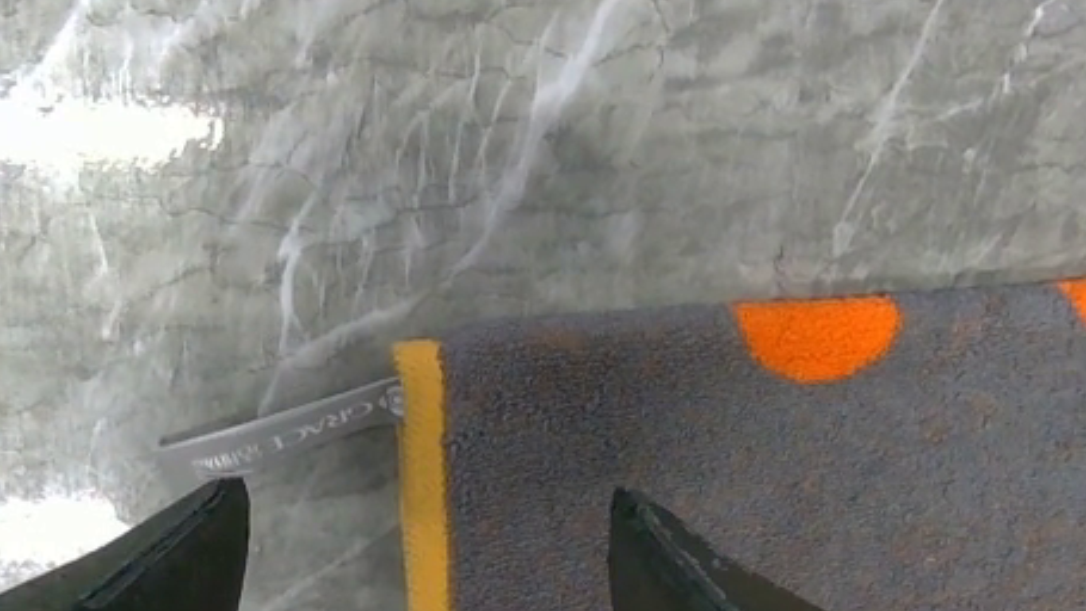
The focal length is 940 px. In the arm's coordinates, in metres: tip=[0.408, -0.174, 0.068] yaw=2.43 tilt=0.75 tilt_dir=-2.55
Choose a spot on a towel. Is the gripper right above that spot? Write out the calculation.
Towel: at (982, 473)
Spot straight below the gripper: (377, 436)
Error right in the image ≈ 0.151 m
Error up in the image ≈ -0.014 m
Image right, in the arm's axes = (cos(yaw), sin(yaw)) = (cos(2.43), sin(2.43)) = (-0.757, 0.653)
Image up, in the arm's axes = (-sin(yaw), cos(yaw)) = (-0.653, -0.757)
Move = error right · image right + error up · image up = 0.151 · (-0.757, 0.653) + (-0.014) · (-0.653, -0.757) = (-0.105, 0.109) m
Goal = tip + move = (0.408, -0.174) + (-0.105, 0.109) = (0.303, -0.065) m
Length of the move = √((-0.105)² + 0.109²) = 0.151 m
Lined up (within 0.02 m)? 0.151 ≥ 0.02, so no
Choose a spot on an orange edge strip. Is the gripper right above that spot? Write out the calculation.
Orange edge strip: at (426, 519)
Spot straight below the gripper: (377, 436)
Error right in the image ≈ 0.011 m
Error up in the image ≈ -0.019 m
Image right, in the arm's axes = (cos(yaw), sin(yaw)) = (cos(2.43), sin(2.43)) = (-0.757, 0.653)
Image up, in the arm's axes = (-sin(yaw), cos(yaw)) = (-0.653, -0.757)
Move = error right · image right + error up · image up = 0.011 · (-0.757, 0.653) + (-0.019) · (-0.653, -0.757) = (0.004, 0.022) m
Goal = tip + move = (0.408, -0.174) + (0.004, 0.022) = (0.412, -0.152) m
Length of the move = √(0.004² + 0.022²) = 0.022 m
Lined up (within 0.02 m)? 0.022 ≥ 0.02, so no
